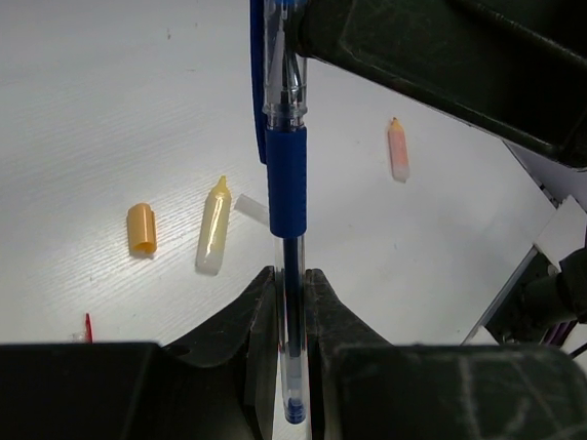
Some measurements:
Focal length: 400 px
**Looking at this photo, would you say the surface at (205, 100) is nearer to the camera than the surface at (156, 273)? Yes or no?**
no

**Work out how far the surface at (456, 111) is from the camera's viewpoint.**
Somewhere near 10.1 centimetres.

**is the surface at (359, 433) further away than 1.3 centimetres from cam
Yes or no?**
yes

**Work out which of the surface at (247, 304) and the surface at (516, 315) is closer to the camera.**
The surface at (247, 304) sits closer.

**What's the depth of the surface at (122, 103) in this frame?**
Around 42.1 centimetres.

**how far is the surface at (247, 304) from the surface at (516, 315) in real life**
It's about 53.6 centimetres.

